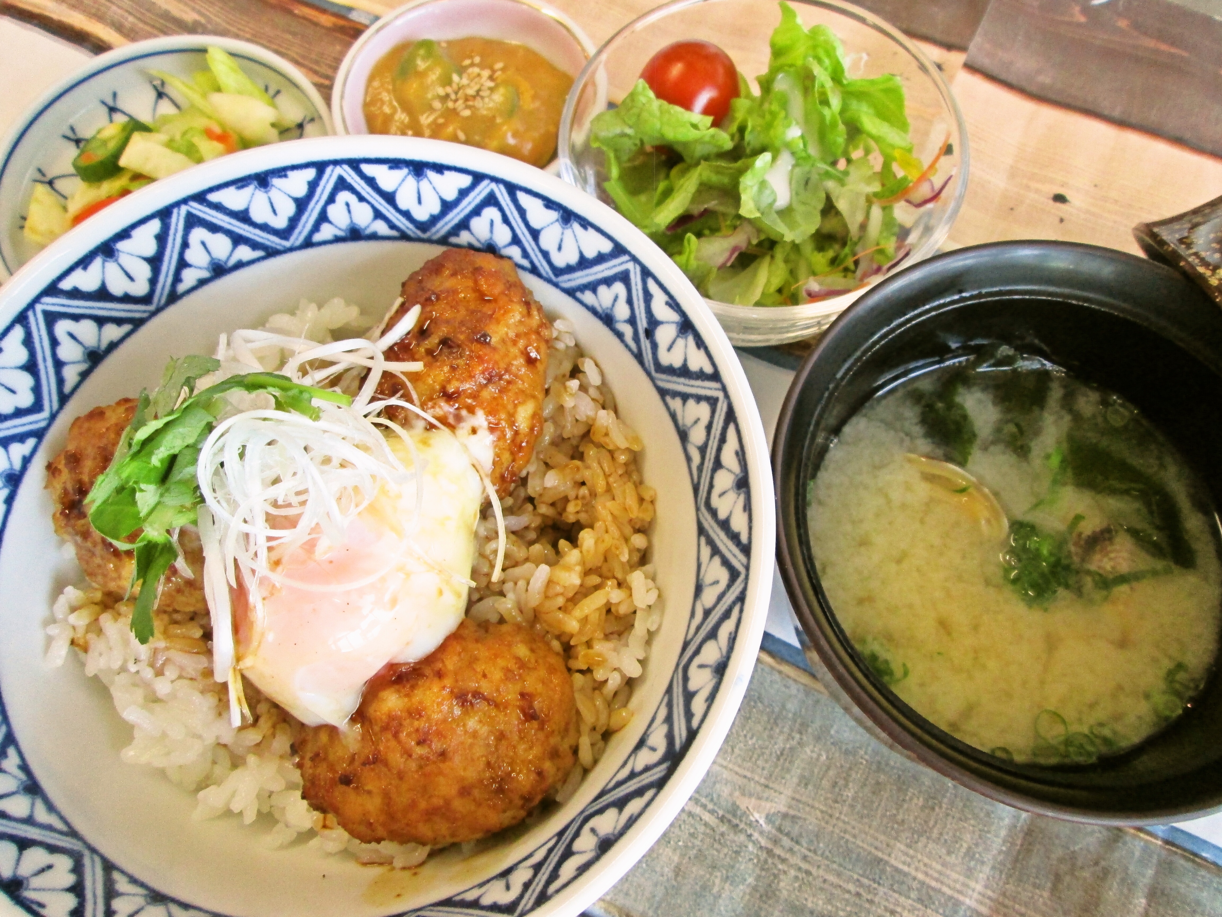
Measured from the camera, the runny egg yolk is 7.4 inches away.
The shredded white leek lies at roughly 7.4 inches from the camera.
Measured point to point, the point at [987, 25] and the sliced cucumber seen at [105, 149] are 10.8 inches apart.
